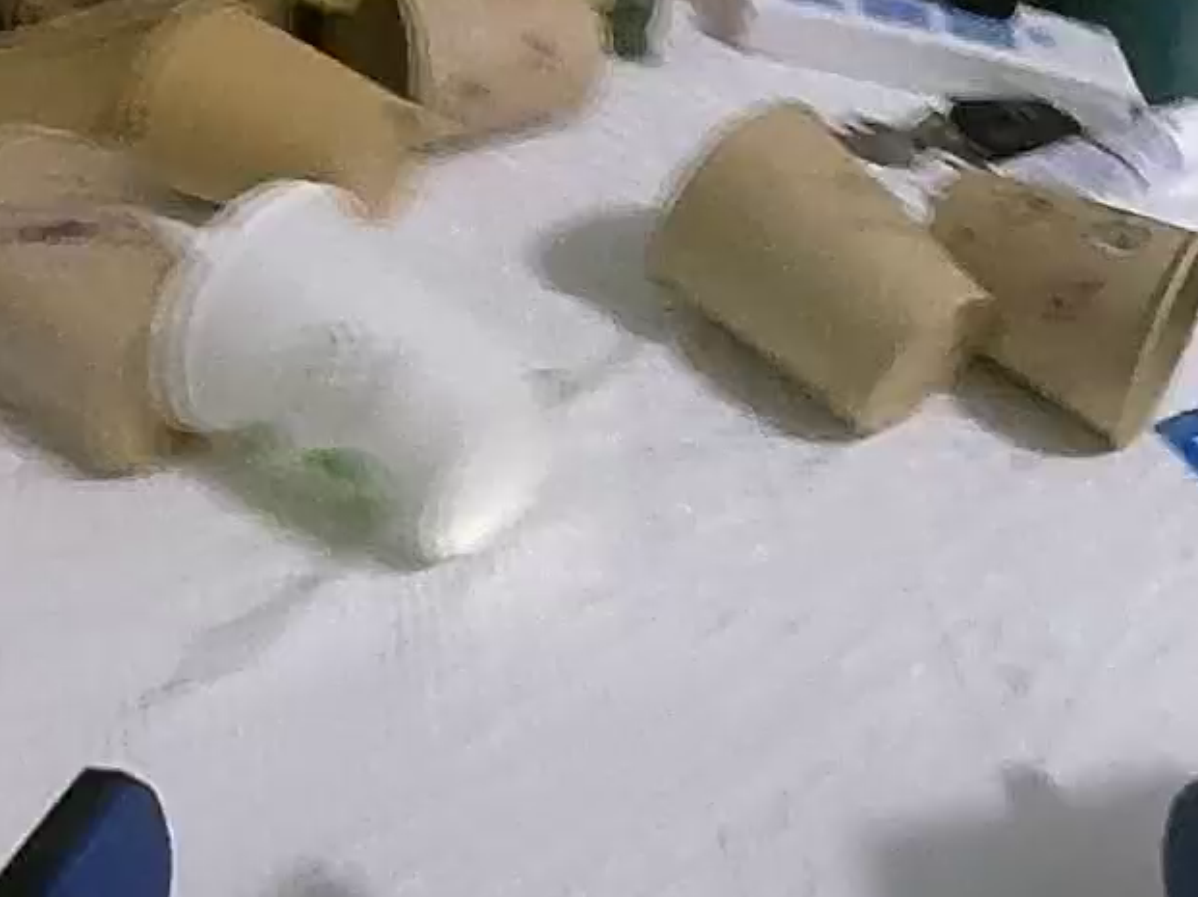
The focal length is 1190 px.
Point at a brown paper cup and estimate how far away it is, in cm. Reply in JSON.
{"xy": [776, 240], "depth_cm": 33.2}
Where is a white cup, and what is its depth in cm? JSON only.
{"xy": [294, 326], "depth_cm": 26.6}
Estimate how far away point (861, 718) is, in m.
0.28
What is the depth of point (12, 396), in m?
0.29
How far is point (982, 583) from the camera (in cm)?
31.7
